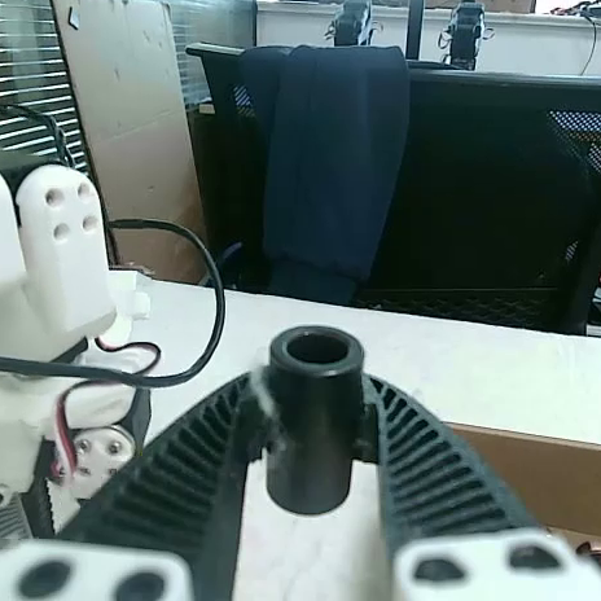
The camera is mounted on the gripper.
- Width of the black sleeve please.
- 20 millimetres
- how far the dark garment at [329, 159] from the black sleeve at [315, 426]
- 519 millimetres
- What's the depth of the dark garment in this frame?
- 611 millimetres
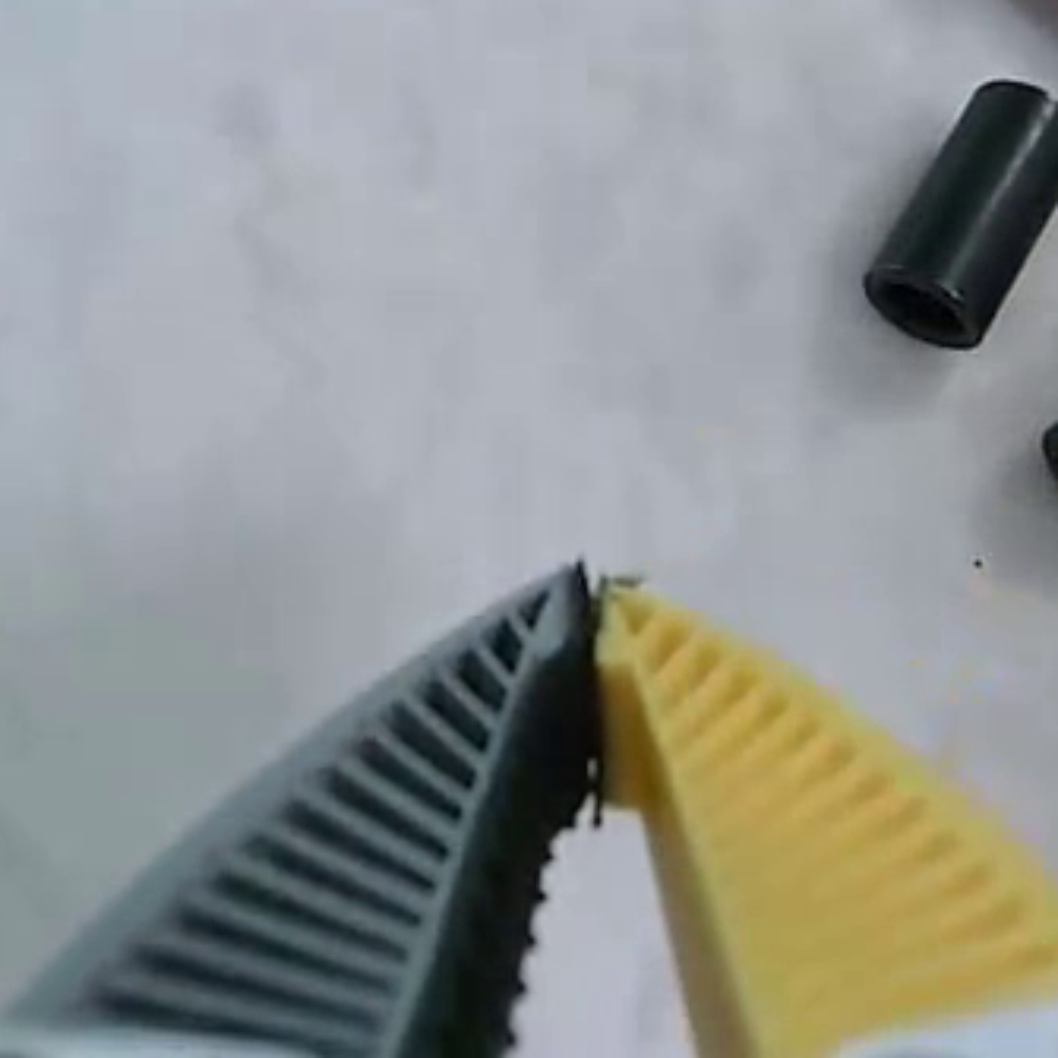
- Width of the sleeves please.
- 17 millimetres
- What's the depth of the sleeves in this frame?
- 184 millimetres
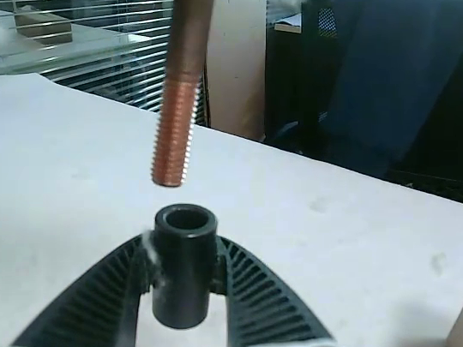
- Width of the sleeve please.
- 22 millimetres
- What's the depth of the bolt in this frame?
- 90 millimetres
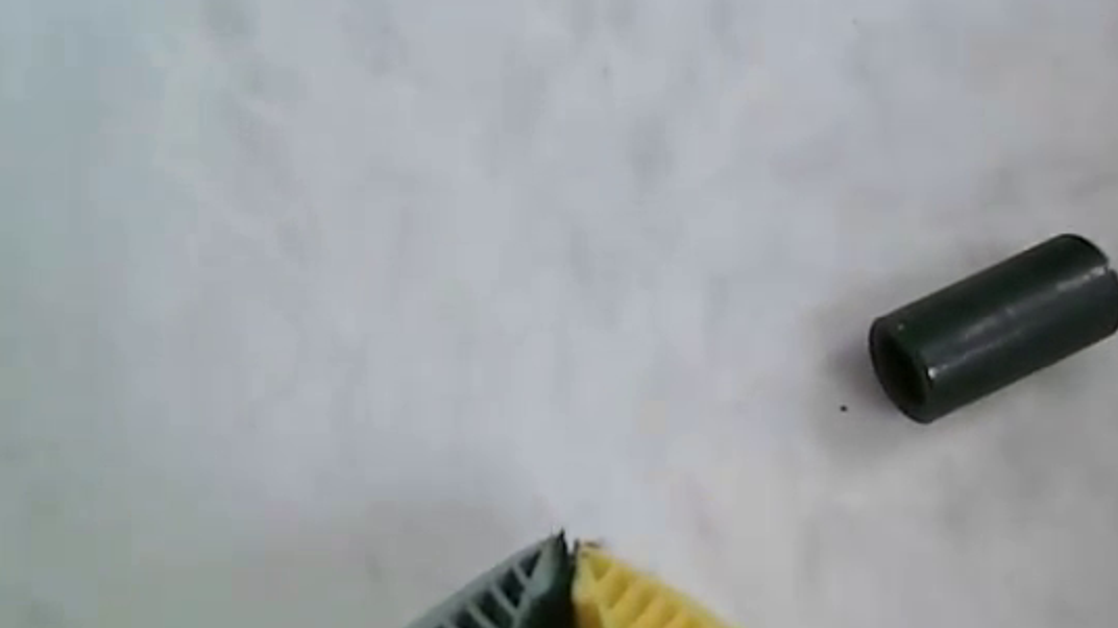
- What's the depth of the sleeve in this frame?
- 145 millimetres
